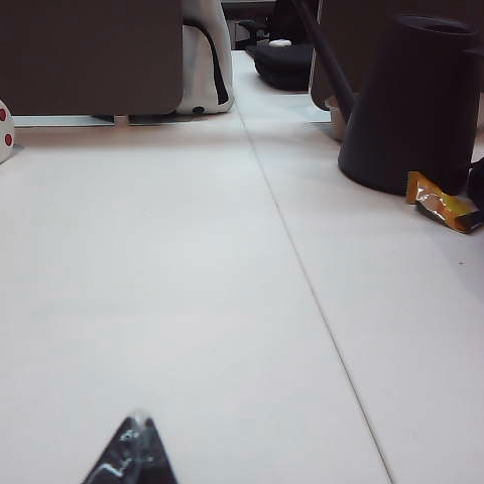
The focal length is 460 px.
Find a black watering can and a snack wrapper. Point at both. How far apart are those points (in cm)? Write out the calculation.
Black watering can: at (412, 100), depth ≈ 47.4 cm
Snack wrapper: at (443, 204), depth ≈ 46.0 cm
Difference across the image ≈ 11.0 cm
Depth difference = 47.4 - 46.0 = 1.4 cm
Total distance = √(difference across the image² + depth difference²) = √(11.0² + 1.4²) = 11.1 cm
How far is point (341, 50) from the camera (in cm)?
66.6
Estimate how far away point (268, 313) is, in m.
0.343
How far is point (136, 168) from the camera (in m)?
0.590
